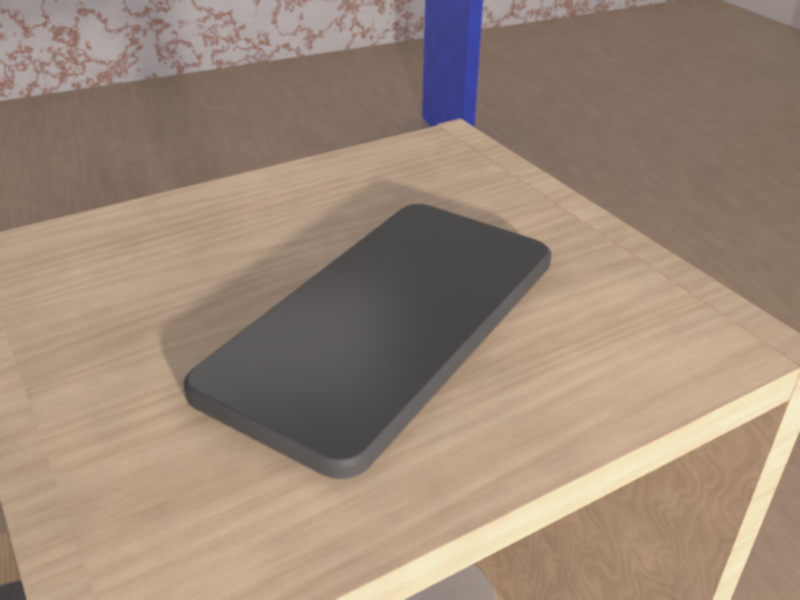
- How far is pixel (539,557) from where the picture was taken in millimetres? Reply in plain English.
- Roughly 500 mm from the viewpoint.
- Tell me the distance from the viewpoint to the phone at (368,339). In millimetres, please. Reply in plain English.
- Estimated at 288 mm.
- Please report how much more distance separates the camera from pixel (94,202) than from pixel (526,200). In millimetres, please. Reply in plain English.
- About 2025 mm further away.
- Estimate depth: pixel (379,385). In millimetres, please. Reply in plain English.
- 269 mm.
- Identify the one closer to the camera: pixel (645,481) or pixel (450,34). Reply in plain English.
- Pixel (645,481) is closest.
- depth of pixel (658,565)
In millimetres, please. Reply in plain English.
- It's about 398 mm away.
